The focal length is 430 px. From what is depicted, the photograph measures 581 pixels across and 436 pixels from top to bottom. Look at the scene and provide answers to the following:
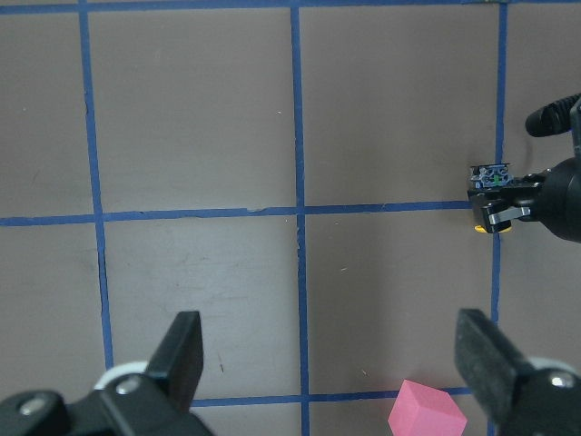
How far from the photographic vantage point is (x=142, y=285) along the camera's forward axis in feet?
1.664

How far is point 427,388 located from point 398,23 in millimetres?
437

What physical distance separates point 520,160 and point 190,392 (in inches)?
19.56

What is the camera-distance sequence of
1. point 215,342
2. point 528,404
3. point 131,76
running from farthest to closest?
point 215,342, point 131,76, point 528,404

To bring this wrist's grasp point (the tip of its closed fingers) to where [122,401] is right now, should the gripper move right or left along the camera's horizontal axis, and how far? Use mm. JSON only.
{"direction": "left", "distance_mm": 50}

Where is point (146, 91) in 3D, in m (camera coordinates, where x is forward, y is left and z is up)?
(0.483, 0.172, 0.143)

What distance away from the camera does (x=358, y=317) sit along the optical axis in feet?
1.708

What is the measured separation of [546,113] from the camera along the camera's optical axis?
1.149ft

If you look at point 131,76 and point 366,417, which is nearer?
point 131,76

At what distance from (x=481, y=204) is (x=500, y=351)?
0.388 metres

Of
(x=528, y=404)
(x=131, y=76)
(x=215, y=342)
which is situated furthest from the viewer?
(x=215, y=342)

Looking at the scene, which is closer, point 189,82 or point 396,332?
point 189,82

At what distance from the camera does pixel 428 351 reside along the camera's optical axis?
528mm

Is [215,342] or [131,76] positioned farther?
[215,342]

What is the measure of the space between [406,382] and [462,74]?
14.83 inches

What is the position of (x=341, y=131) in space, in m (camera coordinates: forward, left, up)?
(0.496, -0.051, 0.100)

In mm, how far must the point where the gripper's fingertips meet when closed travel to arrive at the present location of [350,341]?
386

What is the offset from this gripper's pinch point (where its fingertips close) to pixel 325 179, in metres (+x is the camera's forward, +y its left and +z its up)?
(0.342, -0.021, 0.083)

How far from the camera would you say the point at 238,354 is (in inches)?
20.50

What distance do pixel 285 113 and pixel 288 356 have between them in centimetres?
29.3

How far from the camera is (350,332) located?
52.2cm

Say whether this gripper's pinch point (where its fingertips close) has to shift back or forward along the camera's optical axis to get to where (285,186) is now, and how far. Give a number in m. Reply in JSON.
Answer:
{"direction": "forward", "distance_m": 0.341}

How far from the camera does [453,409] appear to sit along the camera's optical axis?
1.607 feet

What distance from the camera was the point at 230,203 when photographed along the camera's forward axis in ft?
1.641

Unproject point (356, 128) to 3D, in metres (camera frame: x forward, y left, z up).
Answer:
(0.496, -0.068, 0.103)

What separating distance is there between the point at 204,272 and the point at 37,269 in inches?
7.74

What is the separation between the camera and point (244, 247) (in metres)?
0.507
